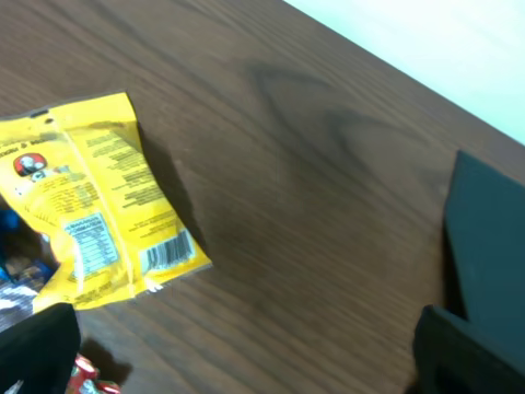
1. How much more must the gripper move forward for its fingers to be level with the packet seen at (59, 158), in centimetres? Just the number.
14.3
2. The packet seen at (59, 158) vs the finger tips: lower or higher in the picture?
higher
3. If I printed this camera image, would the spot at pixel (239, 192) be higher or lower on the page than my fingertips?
higher
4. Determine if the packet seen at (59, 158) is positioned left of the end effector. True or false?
true
